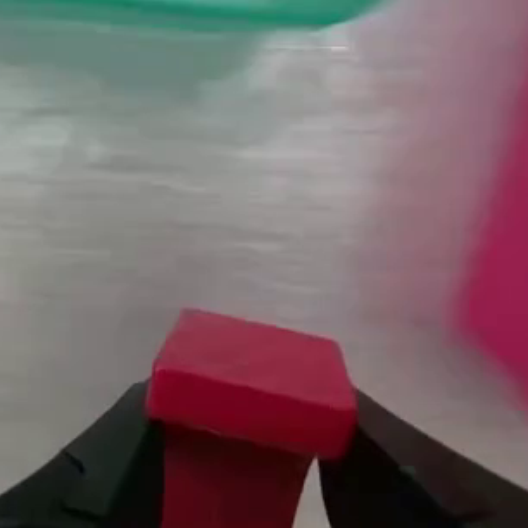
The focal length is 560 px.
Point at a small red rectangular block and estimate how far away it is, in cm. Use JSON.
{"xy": [252, 385], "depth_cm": 8.2}
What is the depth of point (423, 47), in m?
0.164
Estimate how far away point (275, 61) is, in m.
0.162
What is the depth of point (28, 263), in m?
0.177
